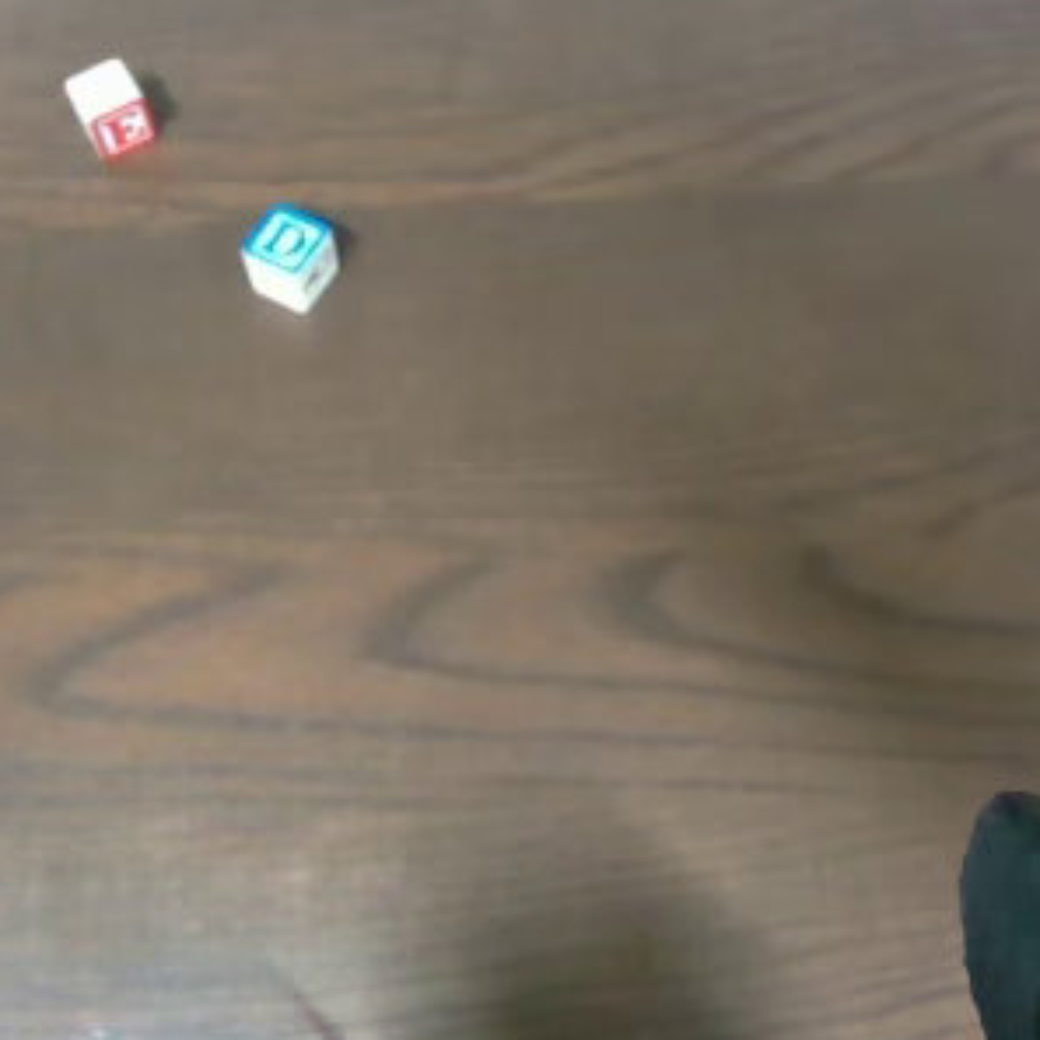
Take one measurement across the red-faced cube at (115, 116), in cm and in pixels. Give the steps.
Actual size: about 4.2 cm
Opposite edges: (92, 68), (132, 150)
Apparent size = sqrt((132 - 92)^2 + (150 - 68)^2) = 91 px
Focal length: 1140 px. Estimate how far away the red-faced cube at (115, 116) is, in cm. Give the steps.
Distance from the camera = focal length * actual size / apparent size = 1140 * 4.2 / 91 = 52.6 cm
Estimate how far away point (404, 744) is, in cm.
42.9
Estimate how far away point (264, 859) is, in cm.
41.6
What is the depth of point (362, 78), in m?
0.574
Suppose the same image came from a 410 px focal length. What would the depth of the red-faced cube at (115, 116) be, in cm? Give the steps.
Distance from the camera = focal length * actual size / apparent size = 410 * 4.2 / 91 = 18.9 cm
